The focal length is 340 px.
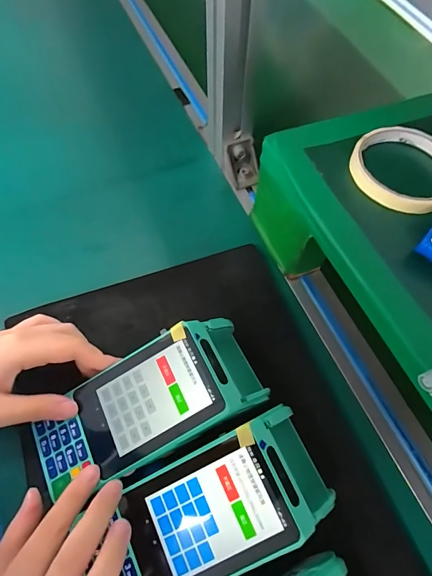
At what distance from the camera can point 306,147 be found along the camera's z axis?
0.965 feet

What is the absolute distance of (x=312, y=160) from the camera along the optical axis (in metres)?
0.29

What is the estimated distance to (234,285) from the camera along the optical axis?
1.137 ft

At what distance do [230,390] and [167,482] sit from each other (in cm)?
7.3

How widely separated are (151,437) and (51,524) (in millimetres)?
74

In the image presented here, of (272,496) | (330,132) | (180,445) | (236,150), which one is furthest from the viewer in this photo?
(236,150)

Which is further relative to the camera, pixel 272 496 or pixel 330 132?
pixel 330 132

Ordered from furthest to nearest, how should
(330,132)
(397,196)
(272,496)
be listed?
(330,132) → (397,196) → (272,496)

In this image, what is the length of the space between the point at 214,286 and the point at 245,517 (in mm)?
204

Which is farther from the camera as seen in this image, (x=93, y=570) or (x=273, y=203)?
(x=273, y=203)

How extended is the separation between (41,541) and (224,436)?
0.12 metres

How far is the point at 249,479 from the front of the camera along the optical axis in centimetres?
20.9

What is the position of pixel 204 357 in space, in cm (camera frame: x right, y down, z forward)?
(-0.8, 5.0, 24.3)

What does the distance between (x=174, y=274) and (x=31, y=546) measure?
0.23 meters

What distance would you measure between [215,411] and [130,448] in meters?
0.07

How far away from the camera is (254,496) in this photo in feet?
0.67

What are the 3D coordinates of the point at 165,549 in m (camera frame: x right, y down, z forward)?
(-0.032, 0.166, 0.208)

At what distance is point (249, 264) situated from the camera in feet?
1.16

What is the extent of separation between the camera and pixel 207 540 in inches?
8.04

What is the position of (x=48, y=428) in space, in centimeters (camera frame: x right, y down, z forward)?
(-12.4, 10.4, 25.2)

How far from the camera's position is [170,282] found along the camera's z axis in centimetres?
34.3

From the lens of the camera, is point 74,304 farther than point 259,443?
Yes

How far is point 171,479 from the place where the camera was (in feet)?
0.72
